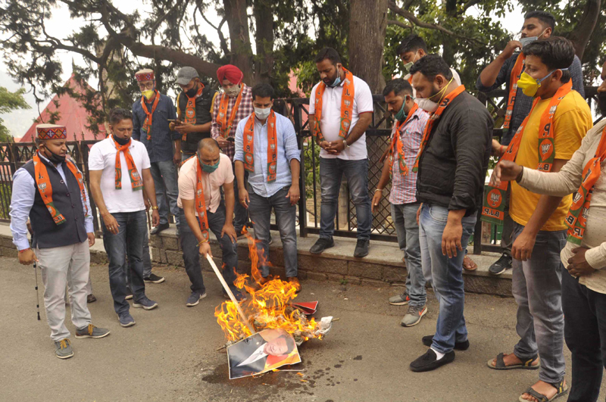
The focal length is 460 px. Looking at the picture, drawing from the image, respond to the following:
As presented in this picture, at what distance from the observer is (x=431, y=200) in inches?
133

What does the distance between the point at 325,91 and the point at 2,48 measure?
420 inches

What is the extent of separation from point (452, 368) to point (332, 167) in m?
2.58

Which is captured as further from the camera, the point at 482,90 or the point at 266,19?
the point at 266,19

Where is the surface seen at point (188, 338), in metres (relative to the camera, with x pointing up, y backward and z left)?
(-1.34, -4.45, 1.12)

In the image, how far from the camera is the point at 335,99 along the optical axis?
5199 millimetres

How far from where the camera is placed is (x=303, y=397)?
10.9 ft

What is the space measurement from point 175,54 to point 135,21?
1351 millimetres

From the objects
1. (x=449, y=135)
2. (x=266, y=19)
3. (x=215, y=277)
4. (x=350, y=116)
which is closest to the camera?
(x=449, y=135)

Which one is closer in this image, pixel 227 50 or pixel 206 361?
pixel 206 361

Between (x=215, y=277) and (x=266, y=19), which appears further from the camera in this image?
(x=266, y=19)

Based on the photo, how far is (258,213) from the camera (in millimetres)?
5418

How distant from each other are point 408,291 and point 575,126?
2.55m

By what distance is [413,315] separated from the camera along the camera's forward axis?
441 cm

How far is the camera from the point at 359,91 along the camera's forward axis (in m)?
5.15

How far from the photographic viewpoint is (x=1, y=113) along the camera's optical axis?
2003 cm

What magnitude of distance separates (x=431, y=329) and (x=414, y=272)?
21.8 inches

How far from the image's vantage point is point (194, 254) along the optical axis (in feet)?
17.4

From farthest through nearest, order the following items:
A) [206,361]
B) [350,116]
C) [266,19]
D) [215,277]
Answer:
[266,19] → [215,277] → [350,116] → [206,361]

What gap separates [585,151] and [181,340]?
371 cm

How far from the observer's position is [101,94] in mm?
12508

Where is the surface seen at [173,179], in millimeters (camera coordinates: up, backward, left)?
(313, -6516, 1838)

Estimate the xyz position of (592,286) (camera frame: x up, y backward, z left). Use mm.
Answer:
(-417, -2229, -1411)
